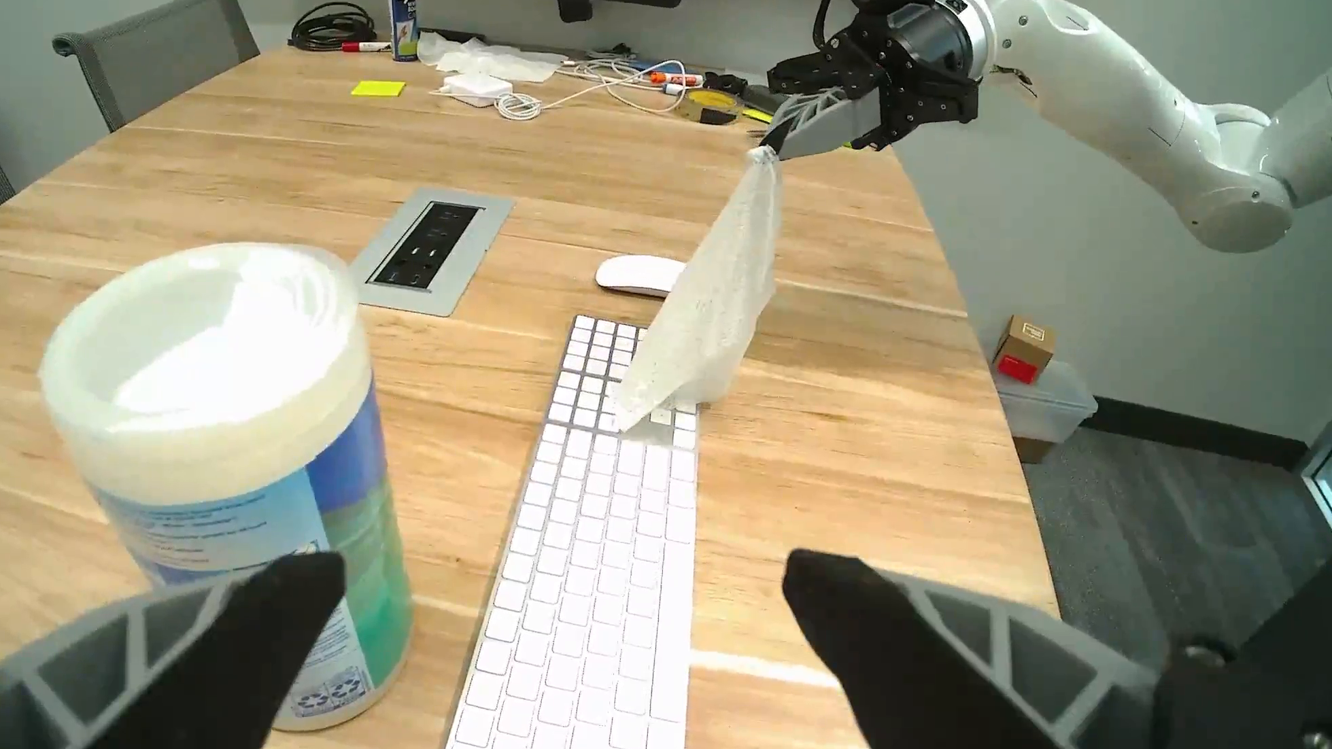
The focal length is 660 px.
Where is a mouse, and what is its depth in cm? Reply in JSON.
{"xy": [645, 276], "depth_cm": 63.2}
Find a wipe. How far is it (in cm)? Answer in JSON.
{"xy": [693, 346], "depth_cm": 44.2}
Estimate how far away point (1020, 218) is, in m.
1.33
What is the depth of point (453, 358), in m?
0.54
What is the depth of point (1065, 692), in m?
0.06
